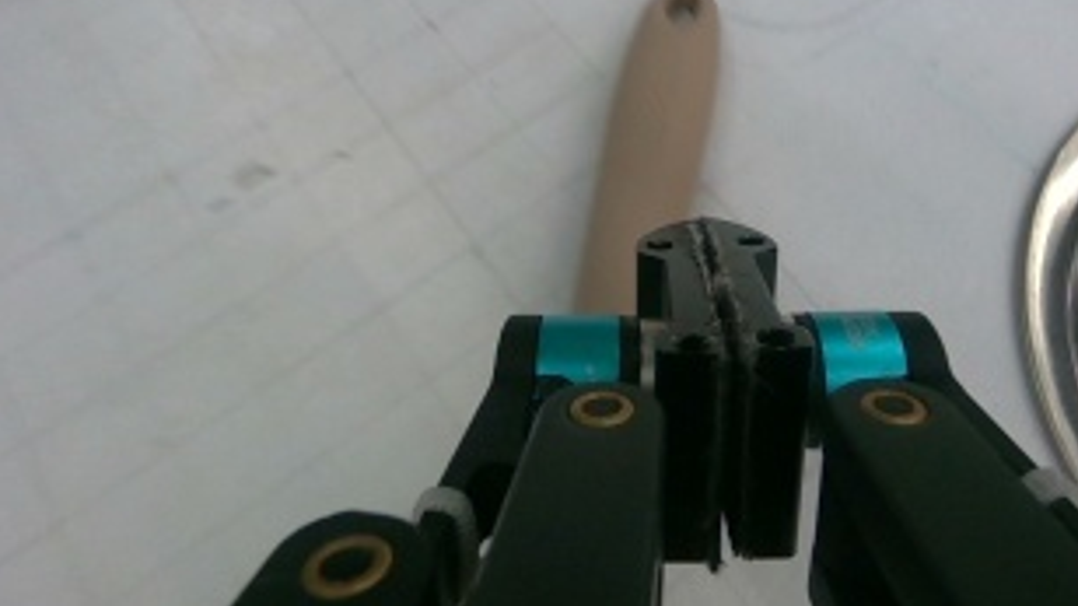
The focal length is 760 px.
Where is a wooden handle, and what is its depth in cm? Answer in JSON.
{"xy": [666, 78], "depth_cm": 17.2}
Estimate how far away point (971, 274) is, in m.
0.156
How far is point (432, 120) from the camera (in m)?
0.177
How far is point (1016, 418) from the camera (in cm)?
14.4
